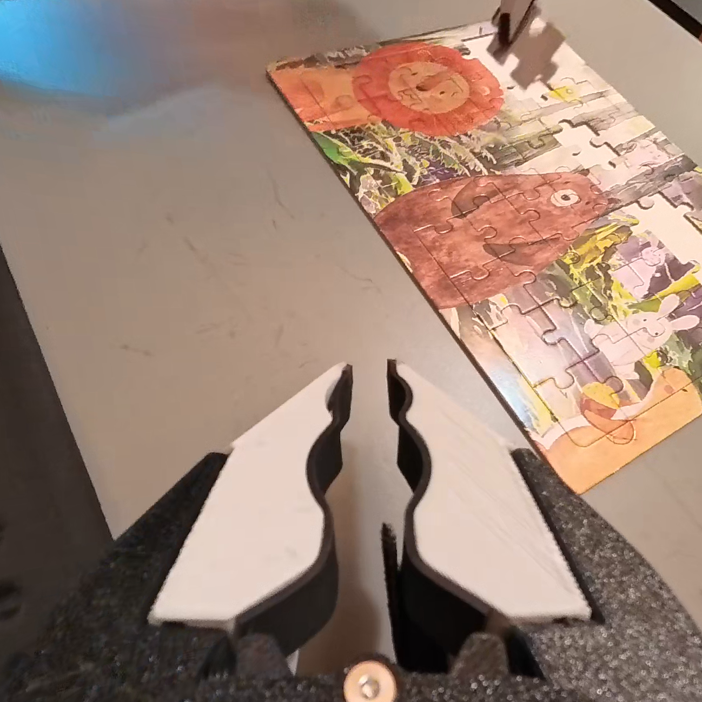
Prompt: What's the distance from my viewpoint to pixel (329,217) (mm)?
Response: about 240 mm

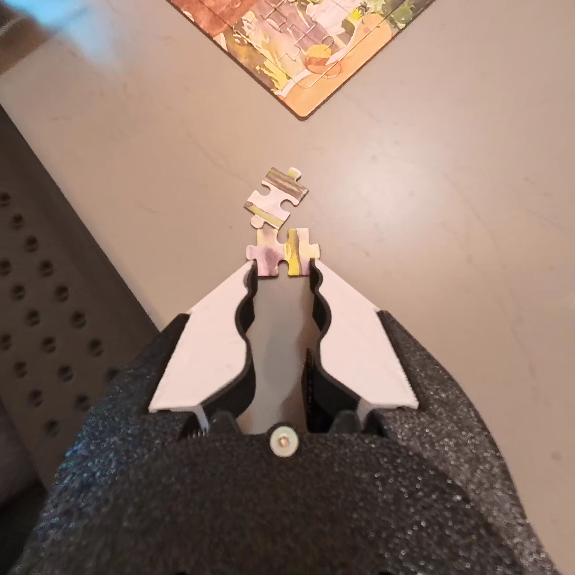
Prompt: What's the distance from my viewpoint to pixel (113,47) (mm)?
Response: about 199 mm

